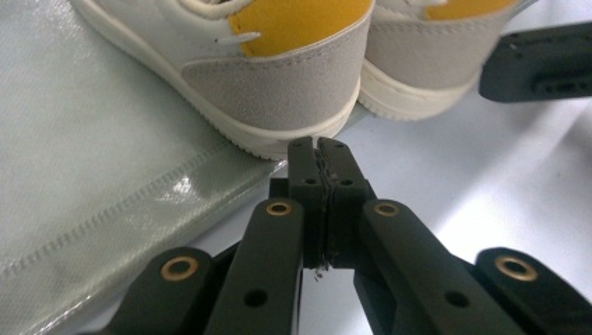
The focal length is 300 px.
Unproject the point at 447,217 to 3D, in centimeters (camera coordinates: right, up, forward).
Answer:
(7.2, -2.4, 14.4)

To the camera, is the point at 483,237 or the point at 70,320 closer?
the point at 70,320

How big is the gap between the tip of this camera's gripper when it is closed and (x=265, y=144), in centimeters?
1.7

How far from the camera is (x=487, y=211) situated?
5.93 inches

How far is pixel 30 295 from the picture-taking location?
3.76 inches

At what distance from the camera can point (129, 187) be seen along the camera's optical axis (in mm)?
115

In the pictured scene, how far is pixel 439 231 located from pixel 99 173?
14.6 centimetres

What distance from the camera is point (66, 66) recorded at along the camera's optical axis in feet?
0.410

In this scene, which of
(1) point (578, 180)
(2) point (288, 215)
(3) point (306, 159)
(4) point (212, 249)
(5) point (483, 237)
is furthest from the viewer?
(1) point (578, 180)

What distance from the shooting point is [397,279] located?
0.055 m

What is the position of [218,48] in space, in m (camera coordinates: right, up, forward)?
(-0.023, 0.036, 0.091)

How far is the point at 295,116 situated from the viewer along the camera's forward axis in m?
0.102

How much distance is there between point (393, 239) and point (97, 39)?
0.482 feet

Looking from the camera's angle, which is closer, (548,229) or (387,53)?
(387,53)

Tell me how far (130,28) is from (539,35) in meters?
0.179

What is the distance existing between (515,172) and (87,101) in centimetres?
21.1

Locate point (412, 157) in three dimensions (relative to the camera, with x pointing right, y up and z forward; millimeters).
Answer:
(58, 5, 152)

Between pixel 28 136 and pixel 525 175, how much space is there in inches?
9.16

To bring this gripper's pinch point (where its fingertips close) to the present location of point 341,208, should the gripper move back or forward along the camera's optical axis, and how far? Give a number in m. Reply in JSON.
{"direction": "back", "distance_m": 0.028}

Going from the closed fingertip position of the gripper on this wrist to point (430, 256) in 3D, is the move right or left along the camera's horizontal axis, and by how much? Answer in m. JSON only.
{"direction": "right", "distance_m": 0.021}

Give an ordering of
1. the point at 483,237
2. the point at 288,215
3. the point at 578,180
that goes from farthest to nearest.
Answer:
the point at 578,180 → the point at 483,237 → the point at 288,215

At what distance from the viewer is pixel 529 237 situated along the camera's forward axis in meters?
0.151

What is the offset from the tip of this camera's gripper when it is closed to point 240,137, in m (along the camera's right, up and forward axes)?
(-0.027, 0.007, 0.013)

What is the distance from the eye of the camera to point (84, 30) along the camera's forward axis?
0.133m

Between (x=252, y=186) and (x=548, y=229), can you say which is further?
(x=548, y=229)

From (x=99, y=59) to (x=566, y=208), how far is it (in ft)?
0.799

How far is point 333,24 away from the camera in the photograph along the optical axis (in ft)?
0.276
